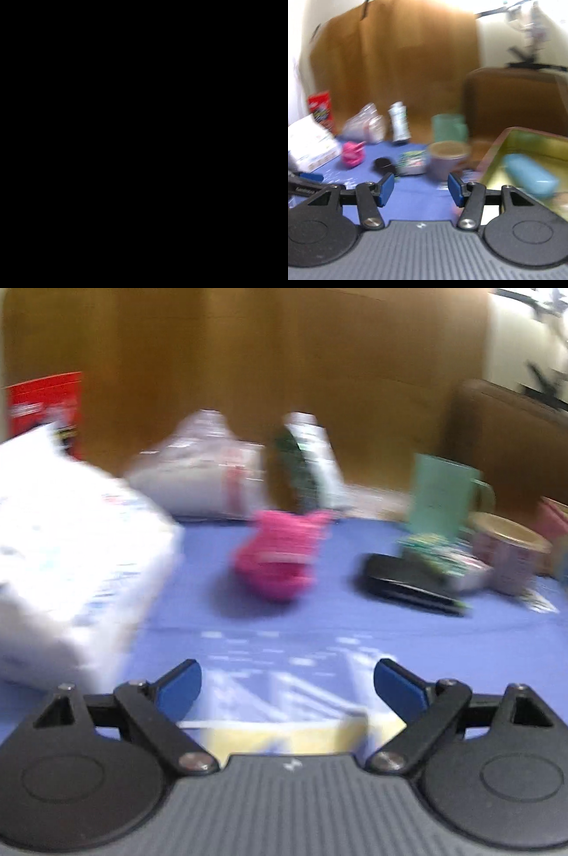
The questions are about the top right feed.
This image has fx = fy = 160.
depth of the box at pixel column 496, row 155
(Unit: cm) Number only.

25.2

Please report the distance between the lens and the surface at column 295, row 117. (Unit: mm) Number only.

658

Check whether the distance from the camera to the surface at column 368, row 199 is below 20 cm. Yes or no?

yes

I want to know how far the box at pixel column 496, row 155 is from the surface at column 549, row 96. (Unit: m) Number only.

0.297

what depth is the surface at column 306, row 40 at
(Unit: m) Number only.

0.545

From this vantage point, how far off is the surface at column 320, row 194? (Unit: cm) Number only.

7.2

